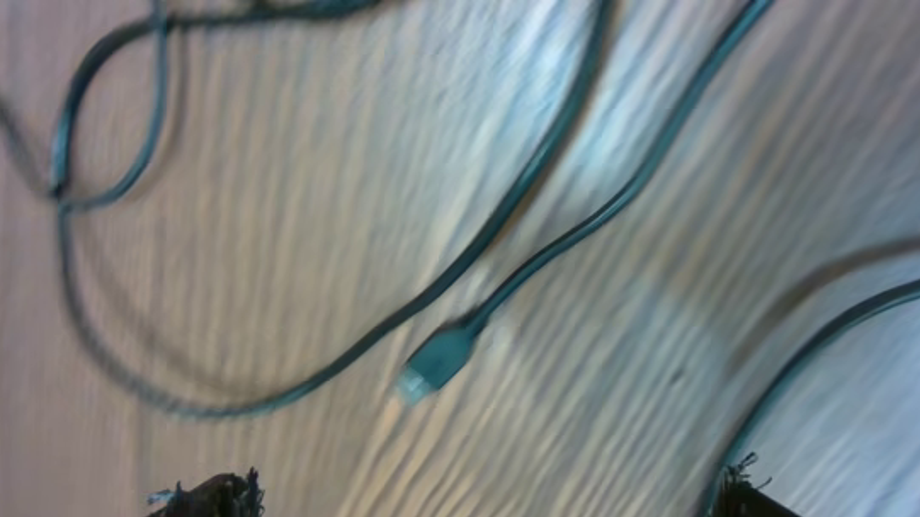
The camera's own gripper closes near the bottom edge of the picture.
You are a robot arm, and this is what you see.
the small plug at (439, 361) offset left or right of the gripper (millimeters; positive means right):
-19
camera depth of the small plug at (439, 361) (millimeters):
207
